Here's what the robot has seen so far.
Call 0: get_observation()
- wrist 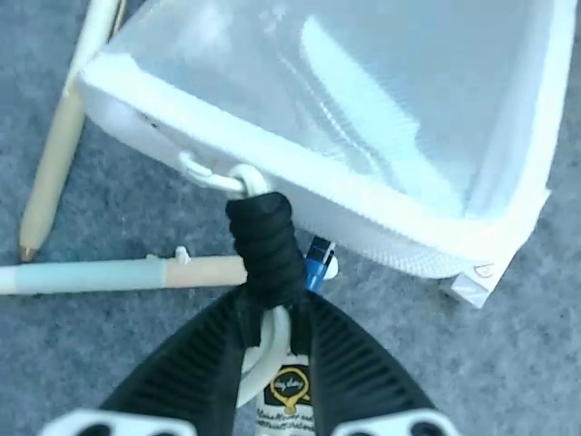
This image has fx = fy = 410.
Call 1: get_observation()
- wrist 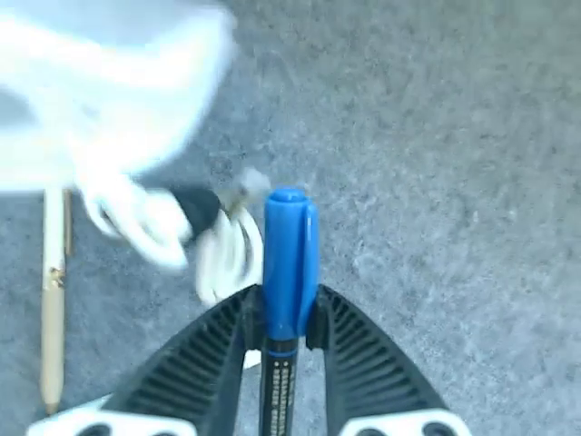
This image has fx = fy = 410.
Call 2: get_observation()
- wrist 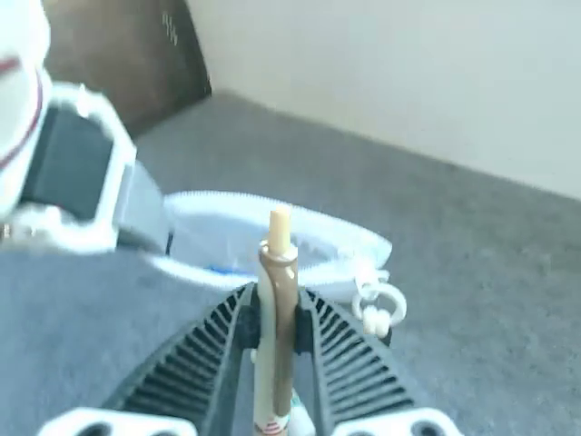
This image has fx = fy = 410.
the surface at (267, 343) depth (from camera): 12.5 cm
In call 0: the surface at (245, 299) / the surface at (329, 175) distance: 4.3 cm
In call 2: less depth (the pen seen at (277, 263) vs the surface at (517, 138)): the pen seen at (277, 263)
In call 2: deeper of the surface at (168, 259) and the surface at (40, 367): the surface at (40, 367)
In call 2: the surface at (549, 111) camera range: 41.0 cm
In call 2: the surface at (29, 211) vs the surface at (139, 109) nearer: the surface at (29, 211)
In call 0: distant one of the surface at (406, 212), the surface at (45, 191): the surface at (45, 191)
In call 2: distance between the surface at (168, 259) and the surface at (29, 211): 8.1 cm
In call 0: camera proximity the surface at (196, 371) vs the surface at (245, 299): the surface at (196, 371)
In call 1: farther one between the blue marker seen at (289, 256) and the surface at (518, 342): the surface at (518, 342)
